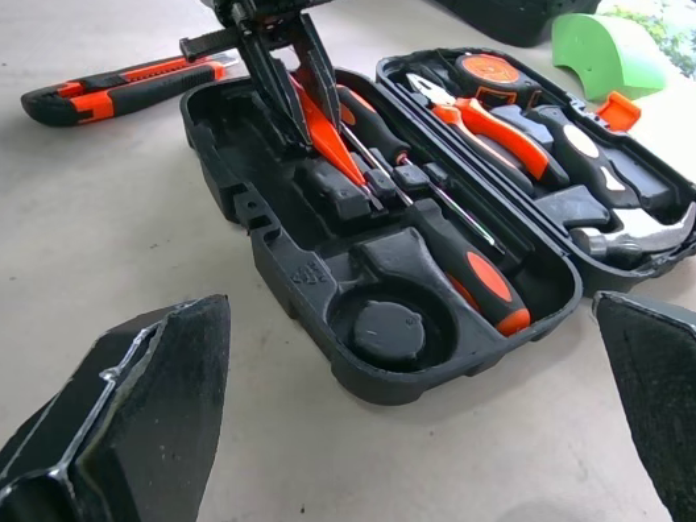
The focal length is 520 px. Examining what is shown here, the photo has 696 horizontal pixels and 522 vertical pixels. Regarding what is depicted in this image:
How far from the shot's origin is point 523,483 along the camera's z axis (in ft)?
0.68

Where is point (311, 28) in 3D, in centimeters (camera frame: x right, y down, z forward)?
(-2.1, -13.9, 30.8)

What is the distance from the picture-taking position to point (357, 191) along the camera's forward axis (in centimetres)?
28.8

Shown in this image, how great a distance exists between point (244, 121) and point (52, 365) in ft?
0.63

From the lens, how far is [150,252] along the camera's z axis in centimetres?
26.9

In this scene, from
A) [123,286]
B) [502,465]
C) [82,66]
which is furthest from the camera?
[82,66]

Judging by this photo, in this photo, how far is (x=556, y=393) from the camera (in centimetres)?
23.8

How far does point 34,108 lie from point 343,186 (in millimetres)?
201

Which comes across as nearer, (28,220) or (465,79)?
(28,220)

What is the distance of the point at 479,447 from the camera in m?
0.22

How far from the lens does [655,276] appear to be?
11.23 inches

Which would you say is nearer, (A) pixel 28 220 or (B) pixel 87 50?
(A) pixel 28 220

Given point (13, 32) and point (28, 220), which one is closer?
point (28, 220)

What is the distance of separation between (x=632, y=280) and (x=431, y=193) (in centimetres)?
11.8

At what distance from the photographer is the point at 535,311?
26.4 centimetres

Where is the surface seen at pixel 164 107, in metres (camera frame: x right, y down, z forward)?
(-0.126, -0.106, 0.357)

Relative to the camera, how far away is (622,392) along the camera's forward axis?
0.298ft

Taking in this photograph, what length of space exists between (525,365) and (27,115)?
1.107 feet

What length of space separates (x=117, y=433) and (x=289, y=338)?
0.603ft

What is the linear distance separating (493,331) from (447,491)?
0.238 feet

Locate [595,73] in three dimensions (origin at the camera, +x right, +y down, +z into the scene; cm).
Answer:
(21.7, -16.5, 44.9)

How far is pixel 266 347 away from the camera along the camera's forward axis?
0.24 metres

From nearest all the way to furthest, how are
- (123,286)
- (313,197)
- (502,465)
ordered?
(502,465), (123,286), (313,197)
